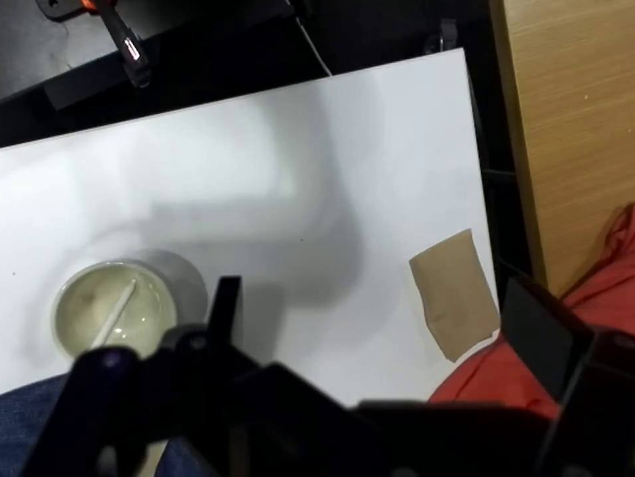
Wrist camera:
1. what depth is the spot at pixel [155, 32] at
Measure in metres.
~0.446 m
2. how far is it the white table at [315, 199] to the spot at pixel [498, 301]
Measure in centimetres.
~33.8 cm
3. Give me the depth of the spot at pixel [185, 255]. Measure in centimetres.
~57.9 cm
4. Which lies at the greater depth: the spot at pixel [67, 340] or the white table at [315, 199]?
the white table at [315, 199]
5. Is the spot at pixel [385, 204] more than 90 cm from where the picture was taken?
no
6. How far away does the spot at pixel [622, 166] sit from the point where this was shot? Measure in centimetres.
~69.4 cm
